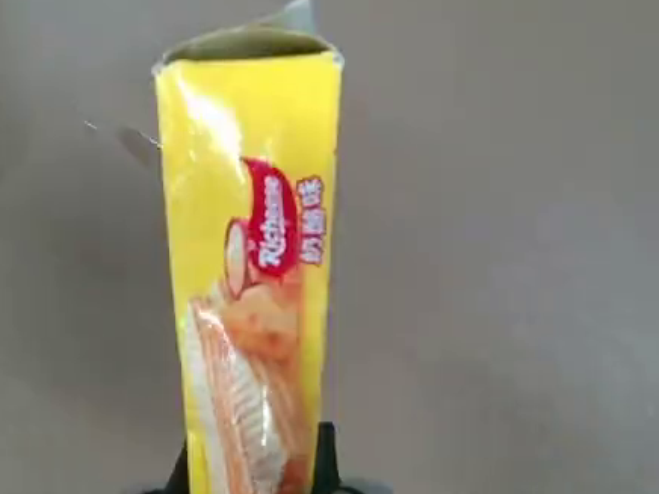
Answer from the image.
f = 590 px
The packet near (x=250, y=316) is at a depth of 96 mm.
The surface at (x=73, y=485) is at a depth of 469 mm.
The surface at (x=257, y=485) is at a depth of 100 mm.
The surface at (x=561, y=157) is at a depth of 449 mm.
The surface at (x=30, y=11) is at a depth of 498 mm.
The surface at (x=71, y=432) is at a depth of 472 mm.
